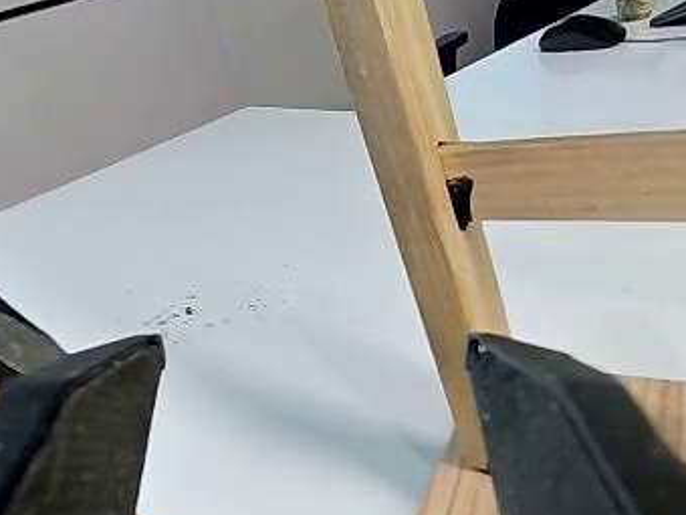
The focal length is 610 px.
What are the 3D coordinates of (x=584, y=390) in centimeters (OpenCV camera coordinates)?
(2.8, 1.6, 7.1)

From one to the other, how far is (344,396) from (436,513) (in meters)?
0.080

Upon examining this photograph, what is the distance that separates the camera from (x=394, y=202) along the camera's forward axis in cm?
18.1

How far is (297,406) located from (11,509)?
0.229 metres

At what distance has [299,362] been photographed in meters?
0.309

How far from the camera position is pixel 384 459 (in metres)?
0.242

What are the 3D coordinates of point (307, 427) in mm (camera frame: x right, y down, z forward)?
(-16, 76, 269)

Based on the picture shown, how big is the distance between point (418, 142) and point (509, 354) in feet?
0.304

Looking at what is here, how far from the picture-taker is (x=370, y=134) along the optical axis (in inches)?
6.83

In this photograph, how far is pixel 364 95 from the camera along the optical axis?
16.9 centimetres

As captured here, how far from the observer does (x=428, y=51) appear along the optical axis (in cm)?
16.9

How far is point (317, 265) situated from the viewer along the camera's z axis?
0.391 metres

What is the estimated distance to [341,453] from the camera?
0.250m

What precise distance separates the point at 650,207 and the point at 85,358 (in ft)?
0.440

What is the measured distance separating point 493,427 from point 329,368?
214 millimetres

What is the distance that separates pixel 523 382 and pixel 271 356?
25.2 cm

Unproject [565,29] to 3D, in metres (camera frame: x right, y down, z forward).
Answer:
(0.246, -0.249, 0.705)

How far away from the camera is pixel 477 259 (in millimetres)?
190
